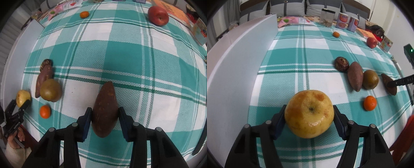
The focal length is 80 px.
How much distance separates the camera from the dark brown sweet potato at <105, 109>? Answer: 0.102 meters
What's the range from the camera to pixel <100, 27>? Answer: 0.165 meters
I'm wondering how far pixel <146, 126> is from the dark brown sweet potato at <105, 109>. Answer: 0.089 meters
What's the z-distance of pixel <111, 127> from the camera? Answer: 0.103 meters
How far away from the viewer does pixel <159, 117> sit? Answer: 0.119 meters
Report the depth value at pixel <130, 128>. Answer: 0.071 meters
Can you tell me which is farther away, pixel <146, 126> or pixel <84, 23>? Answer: Pixel <84, 23>
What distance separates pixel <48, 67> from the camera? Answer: 0.142 meters
